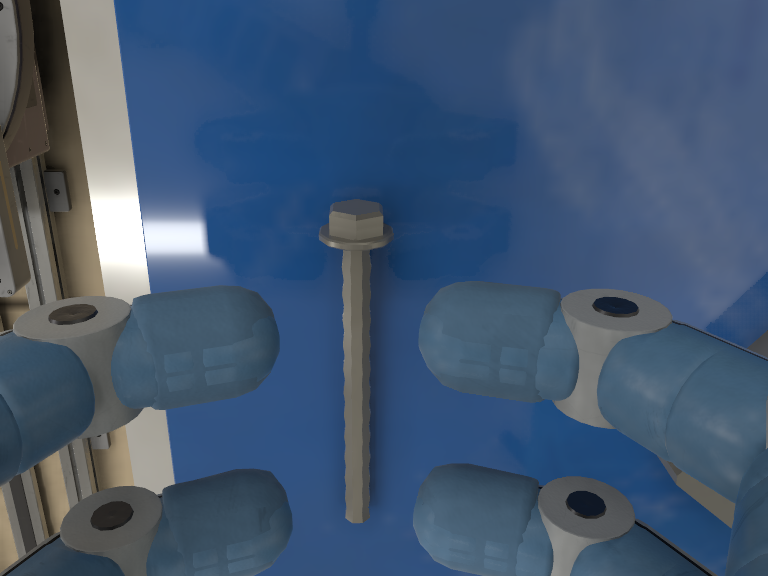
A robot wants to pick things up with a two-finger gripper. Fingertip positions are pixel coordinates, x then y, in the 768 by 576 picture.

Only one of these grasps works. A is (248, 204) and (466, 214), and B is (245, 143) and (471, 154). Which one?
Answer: A

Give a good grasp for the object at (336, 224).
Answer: [[357, 154], [357, 274]]

